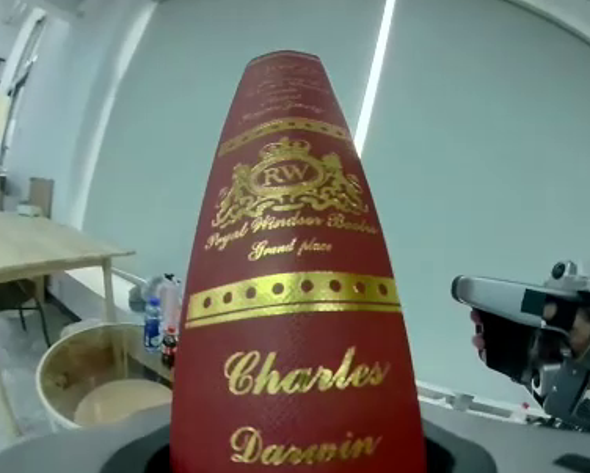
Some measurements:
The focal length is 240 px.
**How much farther into the scene does the point at 463,110 lie than the point at 222,349? No need to be exact. Reply in plain English.**
That's about 0.79 meters.

**How much farther into the scene does the point at 87,280 lie than the point at 424,382? No need to be exact. Reply in plain English.**
That's about 0.43 meters.

**How much farther into the scene does the point at 426,151 lie than the point at 272,388? No need to be exact. Reply in plain English.**
That's about 0.85 meters.

